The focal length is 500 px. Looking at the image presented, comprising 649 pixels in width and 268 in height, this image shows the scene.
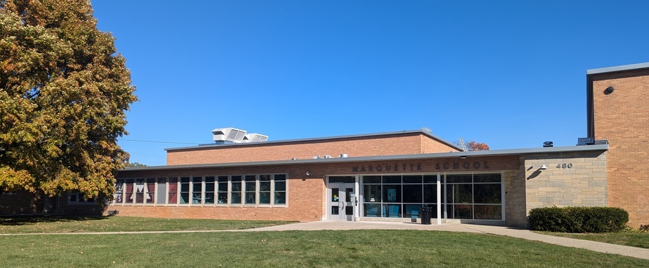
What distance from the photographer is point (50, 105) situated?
23.7m

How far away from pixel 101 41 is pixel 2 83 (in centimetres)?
614

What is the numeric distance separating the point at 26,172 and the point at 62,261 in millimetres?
13908

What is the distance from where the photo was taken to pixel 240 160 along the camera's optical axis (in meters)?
37.1

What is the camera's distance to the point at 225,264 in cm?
1100

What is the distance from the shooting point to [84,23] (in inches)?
1112

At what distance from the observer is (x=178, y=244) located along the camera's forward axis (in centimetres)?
1444

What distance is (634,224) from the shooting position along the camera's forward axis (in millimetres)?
19641

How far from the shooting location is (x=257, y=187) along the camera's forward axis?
29328mm

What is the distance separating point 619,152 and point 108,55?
27.1 metres

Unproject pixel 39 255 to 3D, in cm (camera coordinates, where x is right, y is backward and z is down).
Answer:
(-704, -1244, 300)

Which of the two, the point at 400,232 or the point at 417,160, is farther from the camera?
the point at 417,160

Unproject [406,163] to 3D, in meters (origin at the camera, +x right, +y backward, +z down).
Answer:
(4.11, -25.08, 1.45)

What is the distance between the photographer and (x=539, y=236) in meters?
17.0

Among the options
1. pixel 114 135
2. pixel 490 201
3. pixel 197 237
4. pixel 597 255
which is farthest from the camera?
pixel 114 135

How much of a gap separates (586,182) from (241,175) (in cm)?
1842

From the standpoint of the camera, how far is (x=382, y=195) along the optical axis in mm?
26500

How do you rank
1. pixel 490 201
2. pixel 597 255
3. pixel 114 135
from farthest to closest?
pixel 114 135, pixel 490 201, pixel 597 255

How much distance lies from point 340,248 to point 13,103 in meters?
16.2

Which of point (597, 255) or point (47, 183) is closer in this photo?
point (597, 255)

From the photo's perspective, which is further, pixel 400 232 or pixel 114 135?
pixel 114 135

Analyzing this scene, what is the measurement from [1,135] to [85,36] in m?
7.70

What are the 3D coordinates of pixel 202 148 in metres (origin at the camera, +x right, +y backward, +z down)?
(-9.47, -39.19, 1.10)
